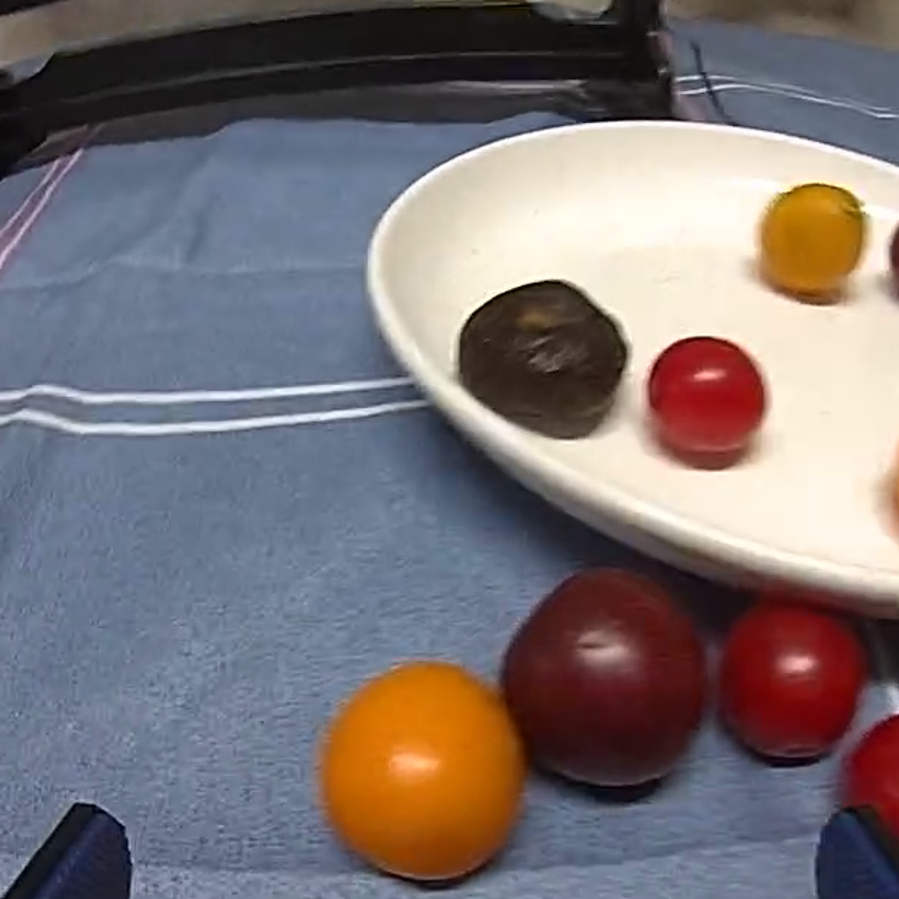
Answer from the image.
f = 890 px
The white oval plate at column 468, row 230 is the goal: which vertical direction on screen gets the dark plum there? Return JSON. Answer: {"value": "up"}
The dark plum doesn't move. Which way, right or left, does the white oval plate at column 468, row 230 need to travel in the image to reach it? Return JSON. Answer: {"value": "right"}
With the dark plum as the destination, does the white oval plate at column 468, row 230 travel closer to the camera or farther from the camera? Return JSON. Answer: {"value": "closer"}
